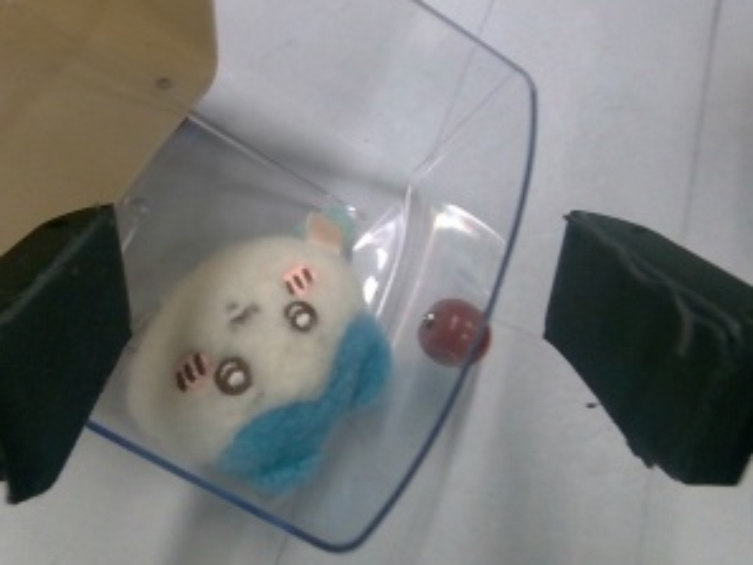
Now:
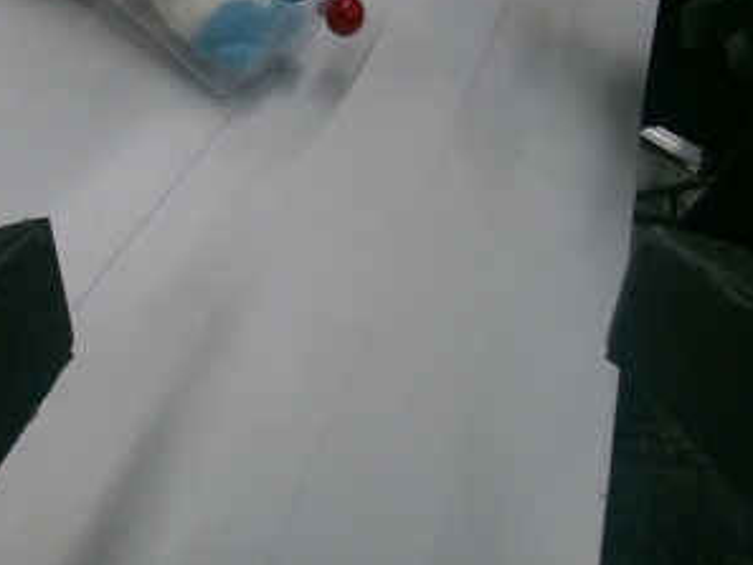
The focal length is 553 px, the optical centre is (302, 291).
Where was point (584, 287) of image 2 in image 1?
out of view
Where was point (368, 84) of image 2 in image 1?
[503, 371]
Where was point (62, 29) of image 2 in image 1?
hidden
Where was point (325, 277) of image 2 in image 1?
out of view
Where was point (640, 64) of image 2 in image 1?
out of view
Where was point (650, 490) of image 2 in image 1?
out of view
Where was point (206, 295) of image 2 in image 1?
out of view
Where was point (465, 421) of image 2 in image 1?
out of view
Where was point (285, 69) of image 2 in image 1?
[366, 388]
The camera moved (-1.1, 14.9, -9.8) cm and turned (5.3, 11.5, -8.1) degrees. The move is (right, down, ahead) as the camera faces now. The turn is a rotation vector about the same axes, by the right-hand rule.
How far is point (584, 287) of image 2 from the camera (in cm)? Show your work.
In image 1: out of view, so can't triangulate
Estimated depth: about 25.4 cm
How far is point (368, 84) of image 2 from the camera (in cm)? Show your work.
In image 1: (503, 371)
Lens distortion: small
With the camera's turn undone = (503, 371) rotated by (-5.3, -11.5, 8.1) degrees = (371, 438)
Parallax in y = 438 - 84 = 354 px
Pixels from centre = 438 - 291 = 147 px
Depth = (focal length * move down - pixels from centre * move ahead) / parallax = (553 * 14.9 - 147 * (-9.8)) / 354 = (8239.7 - (-1440.6)) / 354 = 9680.3 / 354 = 27.3 cm
